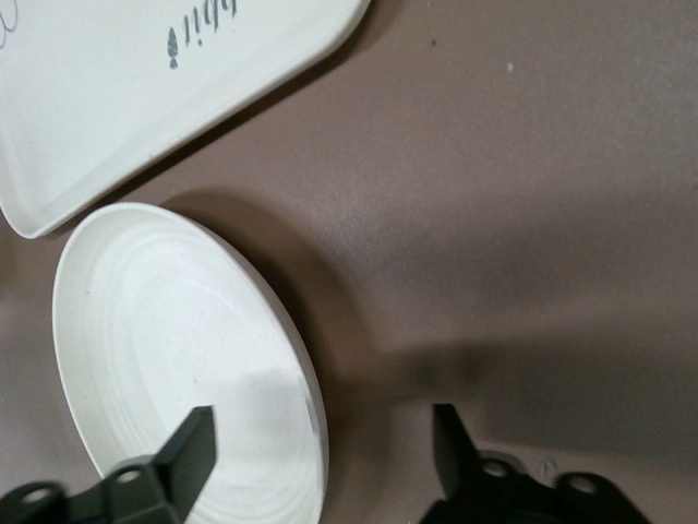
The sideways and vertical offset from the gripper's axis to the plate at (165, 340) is 9.1cm left and 1.0cm up.
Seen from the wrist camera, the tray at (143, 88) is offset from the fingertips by 9.2cm left.
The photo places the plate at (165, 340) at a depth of 23.1cm.
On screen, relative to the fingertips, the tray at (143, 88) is higher.
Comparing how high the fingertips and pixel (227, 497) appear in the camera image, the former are higher.
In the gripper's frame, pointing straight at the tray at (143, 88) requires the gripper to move up.
